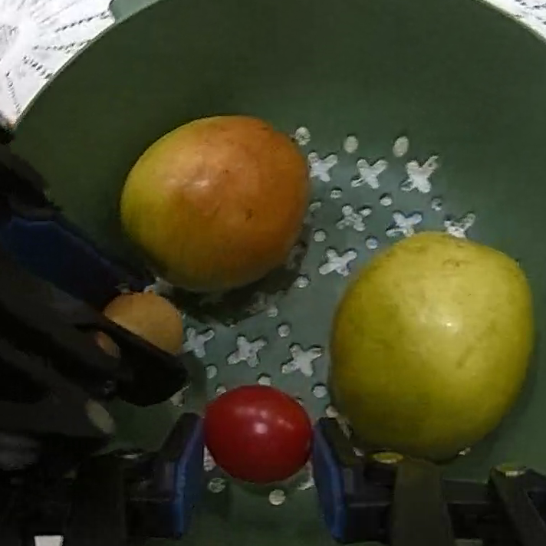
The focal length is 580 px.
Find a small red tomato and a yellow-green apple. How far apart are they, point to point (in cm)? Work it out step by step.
Small red tomato: pixel (258, 444), depth ≈ 14.3 cm
Yellow-green apple: pixel (430, 342), depth ≈ 15.1 cm
Offset in the image plane ≈ 5.3 cm
Depth offset = 15.1 - 14.3 = 0.8 cm
Total distance = √(offset in the image plane² + depth offset²) = √(5.3² + 0.8²) = 5.4 cm
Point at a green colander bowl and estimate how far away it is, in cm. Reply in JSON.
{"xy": [422, 32], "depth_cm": 18.3}
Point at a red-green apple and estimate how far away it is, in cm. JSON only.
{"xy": [216, 202], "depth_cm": 17.7}
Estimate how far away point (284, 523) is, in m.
0.17
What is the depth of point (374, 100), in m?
0.22
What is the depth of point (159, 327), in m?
0.17
